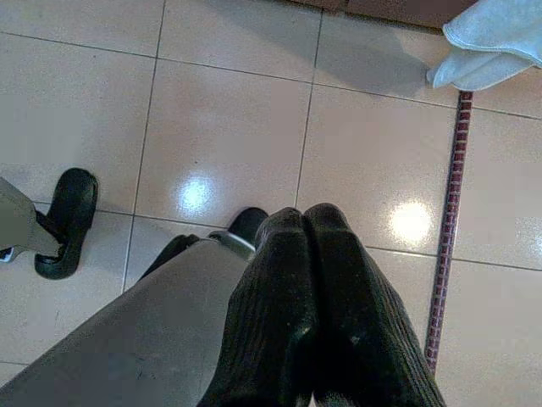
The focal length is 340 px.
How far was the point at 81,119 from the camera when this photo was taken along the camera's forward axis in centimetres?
62.3

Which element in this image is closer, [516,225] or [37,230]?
[37,230]

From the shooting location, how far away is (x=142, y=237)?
638mm

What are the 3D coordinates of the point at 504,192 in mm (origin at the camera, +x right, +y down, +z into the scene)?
(466, -15, 668)

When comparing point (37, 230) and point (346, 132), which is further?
point (346, 132)

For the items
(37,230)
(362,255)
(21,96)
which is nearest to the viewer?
(362,255)

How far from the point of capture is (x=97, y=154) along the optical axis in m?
0.629

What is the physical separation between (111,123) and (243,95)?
25.0 centimetres

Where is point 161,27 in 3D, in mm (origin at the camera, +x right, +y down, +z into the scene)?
(-201, -319, 628)

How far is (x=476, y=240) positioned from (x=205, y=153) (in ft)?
1.827

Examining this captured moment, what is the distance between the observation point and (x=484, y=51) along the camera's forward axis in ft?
1.481

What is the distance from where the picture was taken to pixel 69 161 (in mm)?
625

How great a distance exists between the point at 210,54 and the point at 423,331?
0.683 m

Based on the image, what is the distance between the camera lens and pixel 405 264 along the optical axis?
2.199ft

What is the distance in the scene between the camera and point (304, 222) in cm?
8.6

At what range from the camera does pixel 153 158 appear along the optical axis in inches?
25.05

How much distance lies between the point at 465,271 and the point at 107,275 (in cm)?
69.2

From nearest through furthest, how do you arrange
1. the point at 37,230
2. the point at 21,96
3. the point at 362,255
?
the point at 362,255 < the point at 37,230 < the point at 21,96

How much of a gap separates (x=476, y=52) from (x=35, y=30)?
2.401ft

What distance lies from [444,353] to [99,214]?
722 millimetres

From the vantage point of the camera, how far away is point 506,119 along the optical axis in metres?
0.664

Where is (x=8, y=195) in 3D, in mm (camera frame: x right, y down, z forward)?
(-326, -5, 424)

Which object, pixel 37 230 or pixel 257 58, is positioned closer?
pixel 37 230
